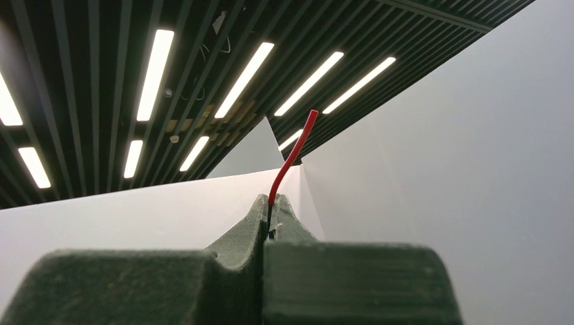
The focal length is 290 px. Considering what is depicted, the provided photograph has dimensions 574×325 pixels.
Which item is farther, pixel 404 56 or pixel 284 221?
pixel 404 56

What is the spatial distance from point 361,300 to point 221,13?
7.057 feet

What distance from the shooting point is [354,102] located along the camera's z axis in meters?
3.760

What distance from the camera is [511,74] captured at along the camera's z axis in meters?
0.626

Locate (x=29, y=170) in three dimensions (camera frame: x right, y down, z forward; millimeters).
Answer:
(-2619, 55, 2943)

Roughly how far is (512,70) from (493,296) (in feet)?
1.707

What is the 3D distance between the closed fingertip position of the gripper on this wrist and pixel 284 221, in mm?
50

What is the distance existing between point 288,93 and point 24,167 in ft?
9.002

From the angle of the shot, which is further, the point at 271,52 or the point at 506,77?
the point at 271,52

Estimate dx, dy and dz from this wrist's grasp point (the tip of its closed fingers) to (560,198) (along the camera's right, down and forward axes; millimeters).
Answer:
(553, 49, 431)

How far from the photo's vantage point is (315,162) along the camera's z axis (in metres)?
1.149

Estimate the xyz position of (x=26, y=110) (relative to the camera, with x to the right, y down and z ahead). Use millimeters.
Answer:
(-1975, -419, 2191)

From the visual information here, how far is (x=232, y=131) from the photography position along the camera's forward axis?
3.575 metres

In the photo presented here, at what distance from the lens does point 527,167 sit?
0.616 m

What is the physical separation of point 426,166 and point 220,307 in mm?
845

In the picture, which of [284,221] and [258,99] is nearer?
[284,221]

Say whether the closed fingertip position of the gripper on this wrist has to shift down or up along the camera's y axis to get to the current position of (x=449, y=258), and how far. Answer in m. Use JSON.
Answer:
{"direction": "down", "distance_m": 0.226}

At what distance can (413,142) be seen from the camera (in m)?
0.821

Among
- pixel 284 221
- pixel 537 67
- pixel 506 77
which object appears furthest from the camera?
pixel 506 77

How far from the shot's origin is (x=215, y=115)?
2.980 meters

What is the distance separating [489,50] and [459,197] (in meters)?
0.349

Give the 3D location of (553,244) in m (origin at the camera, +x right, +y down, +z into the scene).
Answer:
(0.544, 0.162, 0.594)

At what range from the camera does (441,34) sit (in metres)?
2.814

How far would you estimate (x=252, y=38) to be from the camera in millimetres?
2186

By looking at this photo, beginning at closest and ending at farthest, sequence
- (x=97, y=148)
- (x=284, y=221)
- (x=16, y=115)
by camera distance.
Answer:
(x=284, y=221) < (x=16, y=115) < (x=97, y=148)

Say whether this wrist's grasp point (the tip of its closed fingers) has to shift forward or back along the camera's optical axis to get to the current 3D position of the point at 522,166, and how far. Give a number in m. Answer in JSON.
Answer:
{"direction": "forward", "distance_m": 0.474}

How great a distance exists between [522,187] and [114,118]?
281.8 cm
